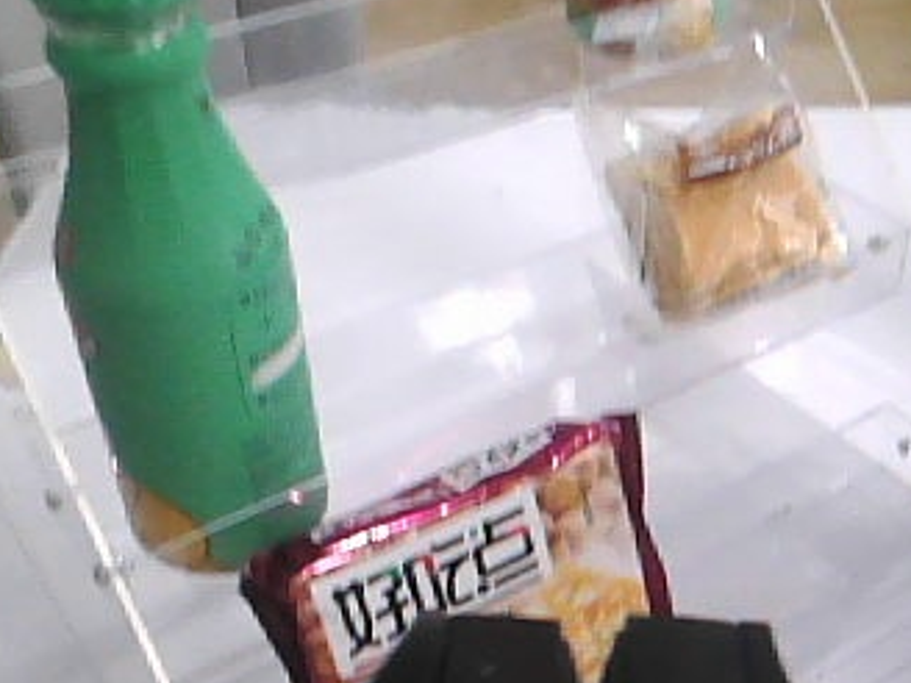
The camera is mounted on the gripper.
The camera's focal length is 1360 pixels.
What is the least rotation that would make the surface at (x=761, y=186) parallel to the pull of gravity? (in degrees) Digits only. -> 5
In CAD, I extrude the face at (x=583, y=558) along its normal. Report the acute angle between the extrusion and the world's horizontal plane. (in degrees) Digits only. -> 18
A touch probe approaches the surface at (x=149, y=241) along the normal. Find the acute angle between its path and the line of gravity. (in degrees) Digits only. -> 67
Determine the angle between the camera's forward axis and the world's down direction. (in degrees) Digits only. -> 55
